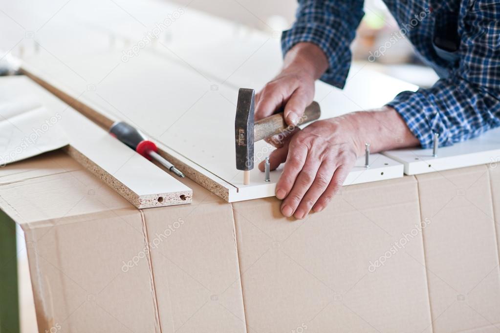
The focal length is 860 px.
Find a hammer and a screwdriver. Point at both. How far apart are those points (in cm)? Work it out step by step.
Hammer: at (259, 129), depth ≈ 143.5 cm
Screwdriver: at (140, 144), depth ≈ 152.9 cm
Offset across the image ≈ 21.3 cm
Depth offset = 152.9 - 143.5 = 9.4 cm
Straight-line distance = sqrt(offset across the image^2 + depth offset^2) = sqrt(21.3^2 + 9.4^2) = 23.3 cm
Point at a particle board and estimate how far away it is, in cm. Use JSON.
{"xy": [197, 116], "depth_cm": 171.2}
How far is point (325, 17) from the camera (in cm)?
183.9
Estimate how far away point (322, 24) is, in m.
1.836
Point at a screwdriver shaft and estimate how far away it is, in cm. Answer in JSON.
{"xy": [166, 163], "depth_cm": 147.8}
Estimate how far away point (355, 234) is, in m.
1.427
